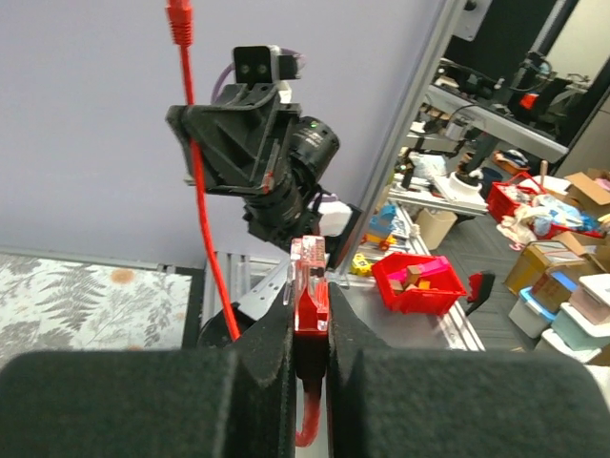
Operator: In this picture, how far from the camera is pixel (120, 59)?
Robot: around 0.644 metres
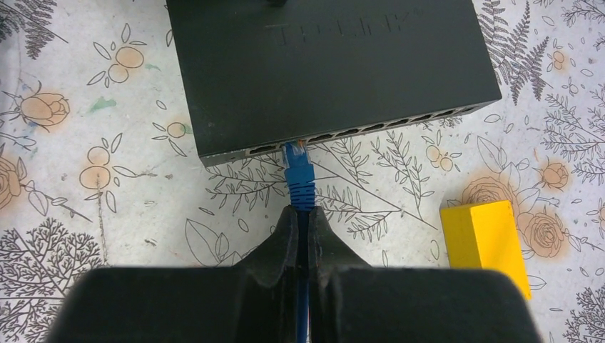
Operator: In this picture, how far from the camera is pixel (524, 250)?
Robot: around 0.182 metres
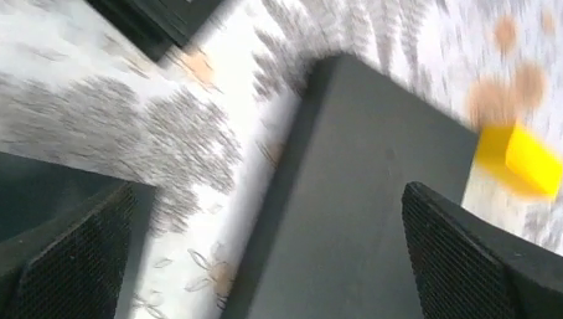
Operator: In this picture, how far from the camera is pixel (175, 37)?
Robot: around 0.195 metres
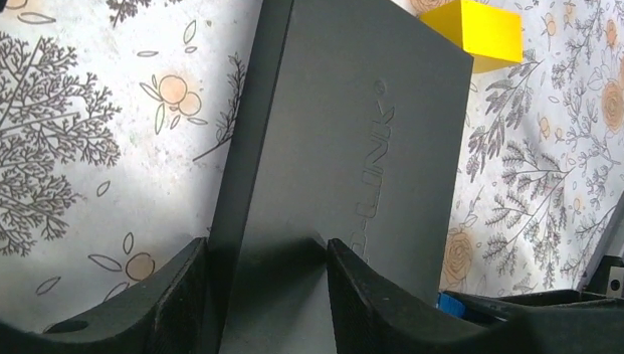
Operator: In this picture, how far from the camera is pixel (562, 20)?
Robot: around 0.312 metres
